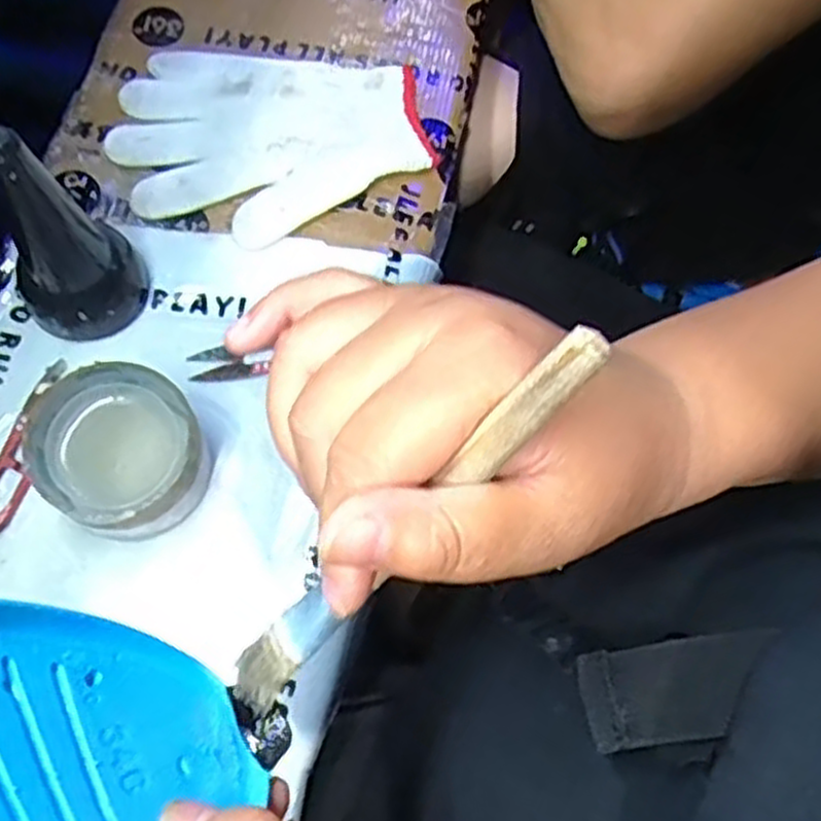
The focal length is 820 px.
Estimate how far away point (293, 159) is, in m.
0.526
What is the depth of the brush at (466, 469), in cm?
21.4
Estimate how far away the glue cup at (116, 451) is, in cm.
43.0
